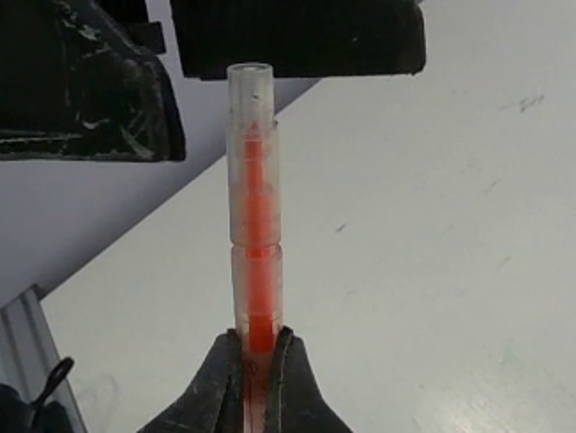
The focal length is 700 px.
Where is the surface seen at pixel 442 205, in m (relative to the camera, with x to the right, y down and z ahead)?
(0.141, -0.009, 0.636)

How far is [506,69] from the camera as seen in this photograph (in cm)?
71.8

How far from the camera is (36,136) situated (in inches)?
4.59

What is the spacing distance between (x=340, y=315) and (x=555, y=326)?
18.0cm

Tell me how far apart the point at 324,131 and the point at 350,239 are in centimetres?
17.0

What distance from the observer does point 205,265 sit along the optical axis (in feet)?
2.374

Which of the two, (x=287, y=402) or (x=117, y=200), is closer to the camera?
(x=287, y=402)

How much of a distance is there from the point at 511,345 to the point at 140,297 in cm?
39.3

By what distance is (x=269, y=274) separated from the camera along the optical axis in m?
0.135

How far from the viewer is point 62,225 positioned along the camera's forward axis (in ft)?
2.671

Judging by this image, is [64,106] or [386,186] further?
[386,186]

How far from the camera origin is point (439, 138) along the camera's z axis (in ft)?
2.280

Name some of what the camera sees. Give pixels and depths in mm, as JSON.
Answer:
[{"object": "red-orange pen", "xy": [257, 207], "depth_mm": 129}, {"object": "pale translucent cap", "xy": [251, 110], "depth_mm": 123}]

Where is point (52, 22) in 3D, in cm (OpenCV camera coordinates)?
(-3.5, -2.9, 10.4)

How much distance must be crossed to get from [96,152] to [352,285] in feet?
1.721

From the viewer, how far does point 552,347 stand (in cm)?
50.0

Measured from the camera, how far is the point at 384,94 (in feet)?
2.560

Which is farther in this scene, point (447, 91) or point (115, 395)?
point (447, 91)
